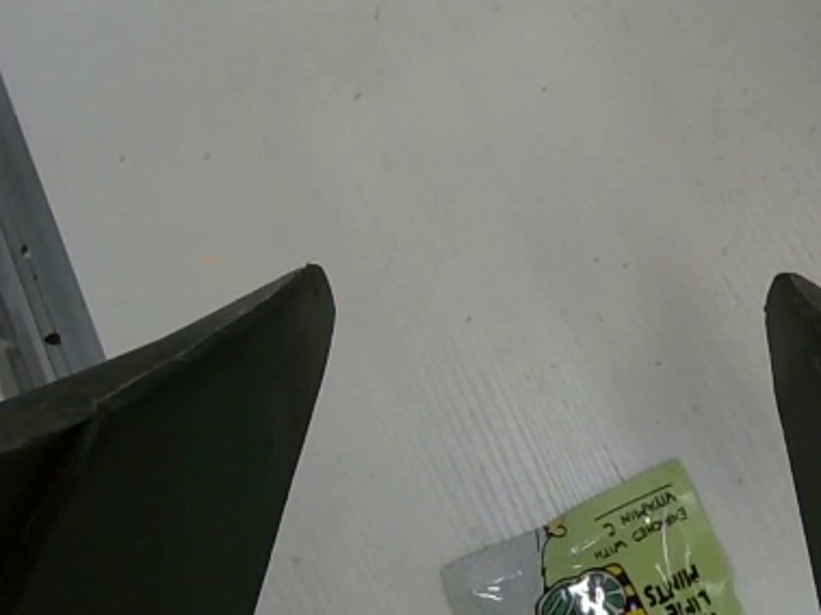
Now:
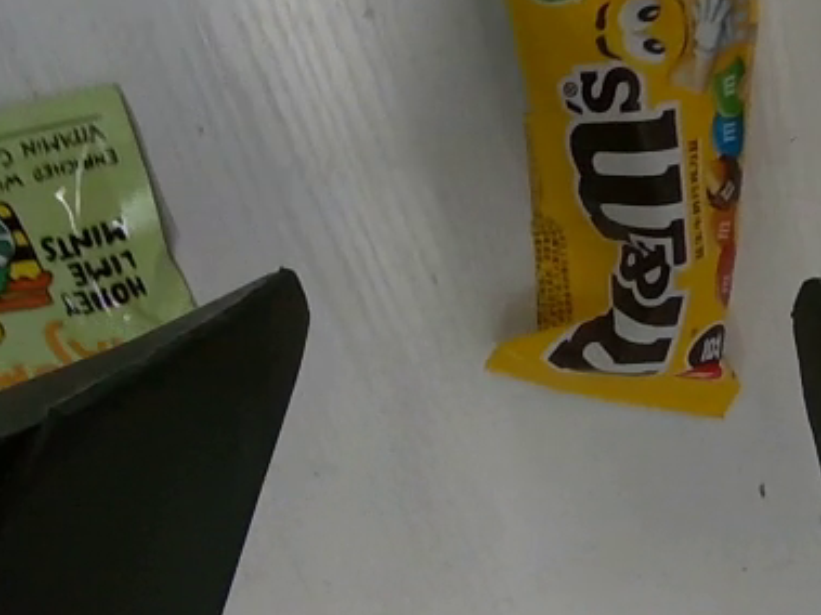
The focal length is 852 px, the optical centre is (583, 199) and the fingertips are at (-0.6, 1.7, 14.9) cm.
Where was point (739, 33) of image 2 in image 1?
out of view
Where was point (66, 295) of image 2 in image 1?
out of view
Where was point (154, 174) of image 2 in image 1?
[712, 525]
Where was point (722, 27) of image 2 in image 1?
out of view
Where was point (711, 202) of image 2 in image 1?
out of view
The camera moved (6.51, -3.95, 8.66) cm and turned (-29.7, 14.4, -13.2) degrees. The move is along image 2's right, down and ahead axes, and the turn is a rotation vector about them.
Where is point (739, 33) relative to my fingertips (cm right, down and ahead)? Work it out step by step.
In image 1: out of view, so can't triangulate
Depth ~ 18.3 cm
Right of the camera = (x - centre x) * depth / focal length = (739 - 583) * 18.3 / 852 = 3.4 cm
Down from the camera = (y - centre y) * depth / focal length = (33 - 199) * 18.3 / 852 = -3.6 cm
From the fingertips = (right, down, depth) - fingertips = (3.4, -3.6, 18.3) - (-0.6, 1.7, 14.9) = (4.0, -5.3, 3.4) cm
Between the fingers? no
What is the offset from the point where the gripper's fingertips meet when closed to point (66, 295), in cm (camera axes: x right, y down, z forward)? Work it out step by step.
In image 1: out of view, so can't triangulate
Depth ~ 20.5 cm
Right of the camera ~ -12.6 cm
Down from the camera ~ 2.3 cm
From the fingertips = (right, down, depth) - fingertips = (-12.6, 2.3, 20.5) - (-0.6, 1.7, 14.9) = (-12.0, 0.6, 5.6) cm
Between the fingers? no
